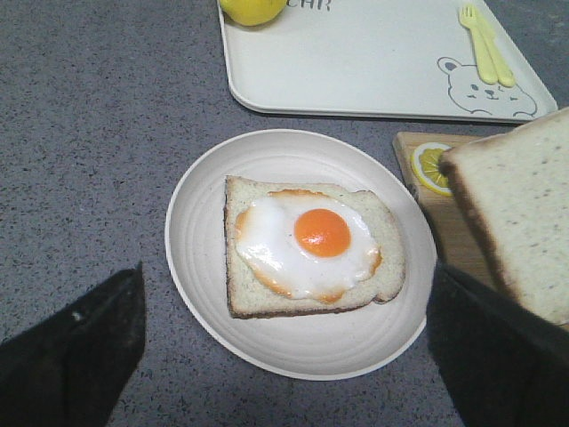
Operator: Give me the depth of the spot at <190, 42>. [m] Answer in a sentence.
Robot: The camera is separated from the spot at <190, 42> by 0.442 metres.
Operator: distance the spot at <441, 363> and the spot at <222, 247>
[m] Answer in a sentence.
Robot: The spot at <222, 247> lies at a distance from the spot at <441, 363> of about 0.235 metres.
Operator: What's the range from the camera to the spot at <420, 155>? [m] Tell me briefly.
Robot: The camera depth at the spot at <420, 155> is 0.395 metres.
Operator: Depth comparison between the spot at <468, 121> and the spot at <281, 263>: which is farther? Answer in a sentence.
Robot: Looking at the spot at <468, 121> and the spot at <281, 263>, the one further back is the spot at <468, 121>.
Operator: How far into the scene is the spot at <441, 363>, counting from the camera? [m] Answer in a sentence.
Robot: From the look of it, the spot at <441, 363> is 0.097 metres from the camera.
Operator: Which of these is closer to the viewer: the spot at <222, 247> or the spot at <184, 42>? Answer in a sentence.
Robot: Out of the spot at <222, 247> and the spot at <184, 42>, closest to the camera is the spot at <222, 247>.
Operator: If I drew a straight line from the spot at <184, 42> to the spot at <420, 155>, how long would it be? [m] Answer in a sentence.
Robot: Between the spot at <184, 42> and the spot at <420, 155>, the distance is 0.257 metres.
